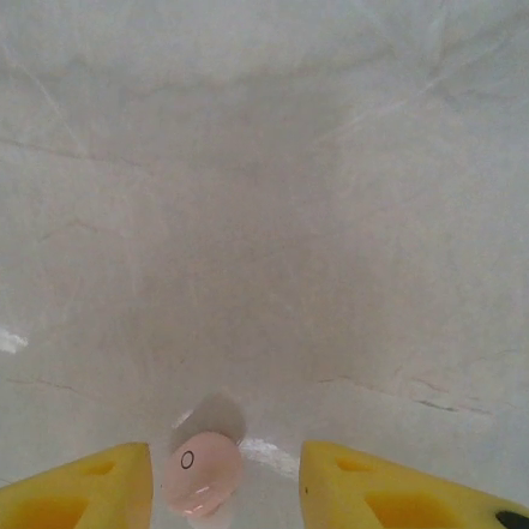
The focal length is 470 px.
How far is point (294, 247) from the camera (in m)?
0.101
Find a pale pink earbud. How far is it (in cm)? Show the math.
Position in the image: (204, 470)
Edges: (190, 525), (213, 433)
Apparent span = √((213 − 190)² + (525 − 433)²) = 95 px
Real span ≈ 2.2 cm
Distance from the camera = focal length × real span ÷ apparent span = 470 × 2.2 ÷ 95 = 10.9 cm
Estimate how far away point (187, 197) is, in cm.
10.0
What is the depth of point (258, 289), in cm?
10.5
